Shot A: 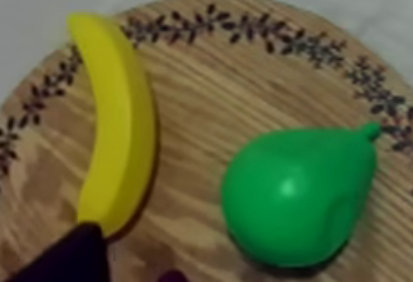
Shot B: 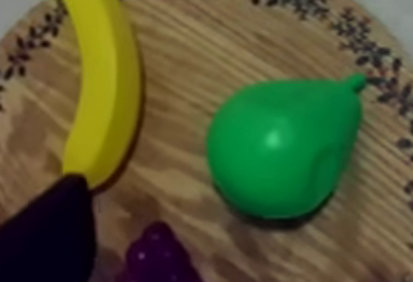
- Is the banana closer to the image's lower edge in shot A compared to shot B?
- Yes
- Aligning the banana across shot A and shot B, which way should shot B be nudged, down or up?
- Down
